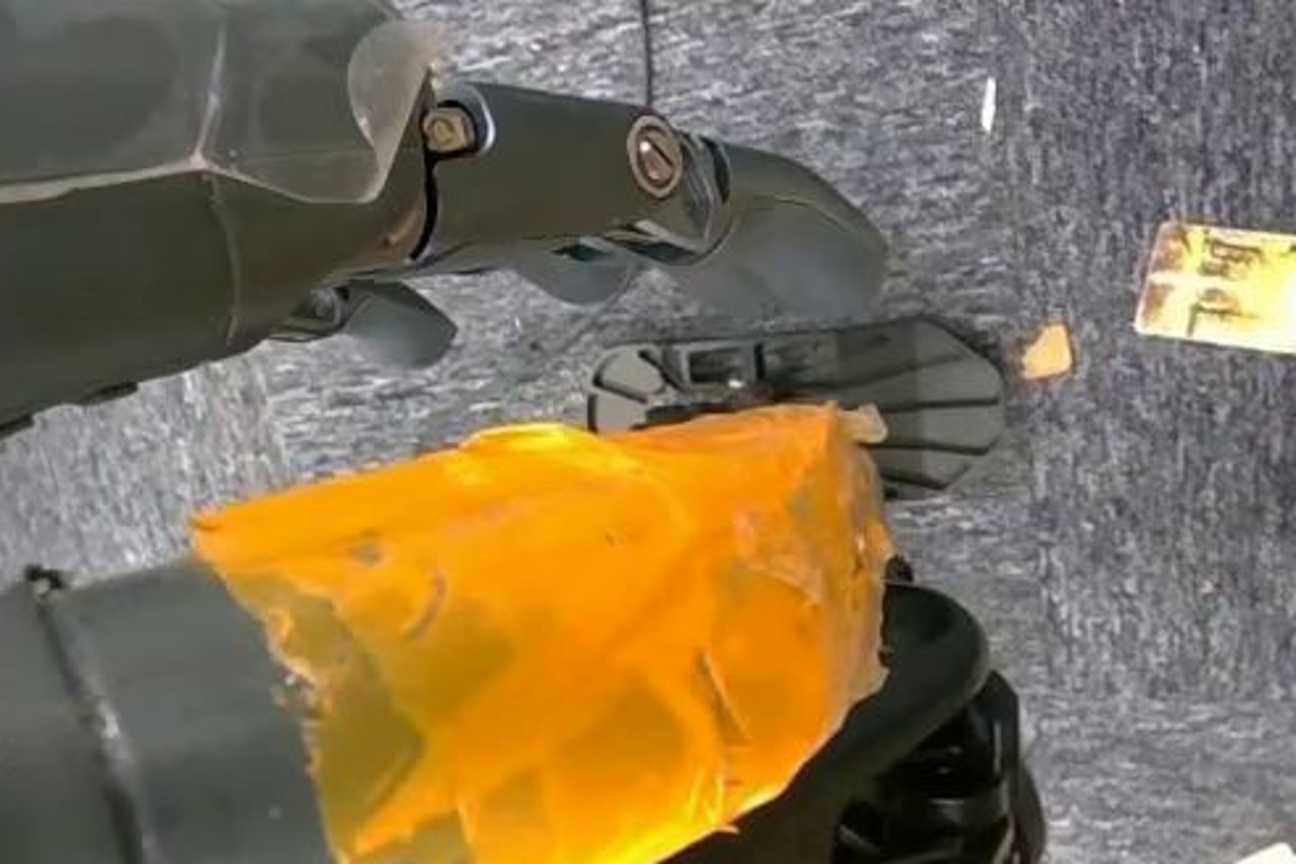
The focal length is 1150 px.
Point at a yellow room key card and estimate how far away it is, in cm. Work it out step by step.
Location: (1239, 285)
Edges: (1238, 345), (1252, 233)
Apparent size = √((1252 - 1238)² + (345 - 233)²) = 113 px
True size ≈ 5.4 cm
Depth = focal length · true size / apparent size = 1150 · 5.4 / 113 = 55.0 cm
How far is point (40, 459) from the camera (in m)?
0.908
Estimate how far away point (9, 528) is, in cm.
95.1
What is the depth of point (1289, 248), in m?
0.543
